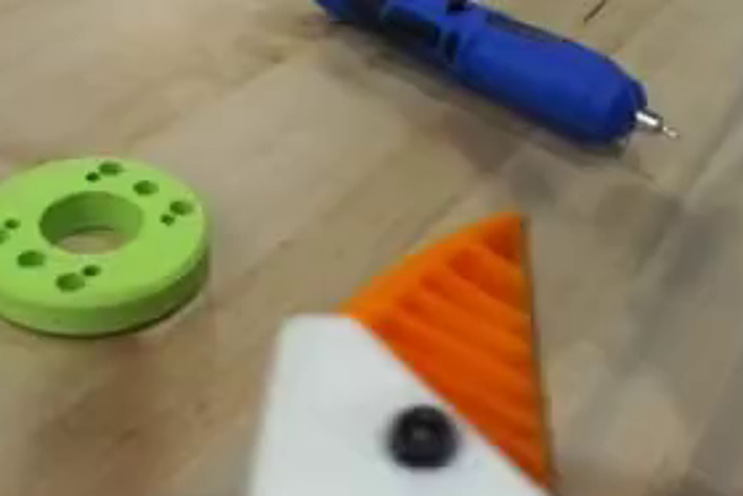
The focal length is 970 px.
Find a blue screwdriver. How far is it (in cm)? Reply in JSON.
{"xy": [505, 57], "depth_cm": 51.1}
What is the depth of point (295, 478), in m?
0.105
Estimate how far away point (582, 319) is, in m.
0.414
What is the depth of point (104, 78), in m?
0.488
